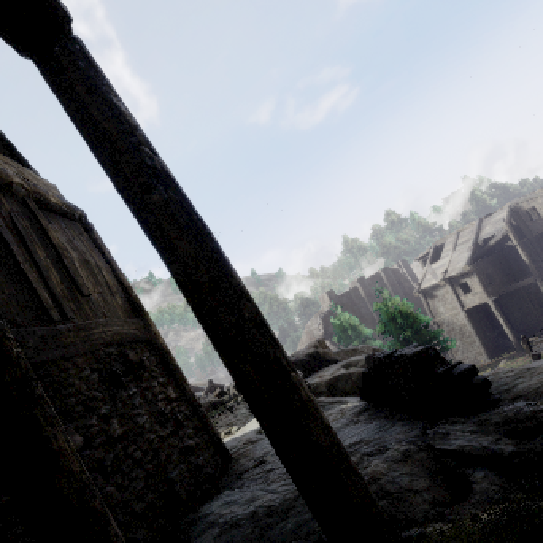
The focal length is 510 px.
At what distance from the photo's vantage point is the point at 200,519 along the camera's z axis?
5389 mm

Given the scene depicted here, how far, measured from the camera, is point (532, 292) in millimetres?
44753

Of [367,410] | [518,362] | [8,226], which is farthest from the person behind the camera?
[518,362]

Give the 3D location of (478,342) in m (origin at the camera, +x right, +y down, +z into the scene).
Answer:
(15.91, 5.81, 43.14)

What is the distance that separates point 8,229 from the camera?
594 centimetres

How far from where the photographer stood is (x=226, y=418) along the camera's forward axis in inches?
586

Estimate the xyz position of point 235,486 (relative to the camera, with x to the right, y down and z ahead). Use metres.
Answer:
(-0.51, 3.05, 6.97)

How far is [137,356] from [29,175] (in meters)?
3.39

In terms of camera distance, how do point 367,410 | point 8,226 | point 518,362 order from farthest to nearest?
point 518,362 > point 367,410 > point 8,226

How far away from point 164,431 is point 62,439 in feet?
10.4

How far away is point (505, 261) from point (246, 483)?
42881mm

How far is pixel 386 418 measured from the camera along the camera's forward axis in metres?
7.19

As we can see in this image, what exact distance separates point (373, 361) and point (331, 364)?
11189mm

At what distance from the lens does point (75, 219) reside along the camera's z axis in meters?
8.51

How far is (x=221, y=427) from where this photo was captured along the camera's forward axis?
1377 centimetres

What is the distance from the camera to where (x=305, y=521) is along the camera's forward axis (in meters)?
4.49

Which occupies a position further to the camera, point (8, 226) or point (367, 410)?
point (367, 410)

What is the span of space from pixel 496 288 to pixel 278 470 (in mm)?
40230

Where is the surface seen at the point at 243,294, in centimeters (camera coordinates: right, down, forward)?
(-21, 18, 367)

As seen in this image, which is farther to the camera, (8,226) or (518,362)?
(518,362)

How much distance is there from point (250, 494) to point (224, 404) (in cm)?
1393

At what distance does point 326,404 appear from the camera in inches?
435
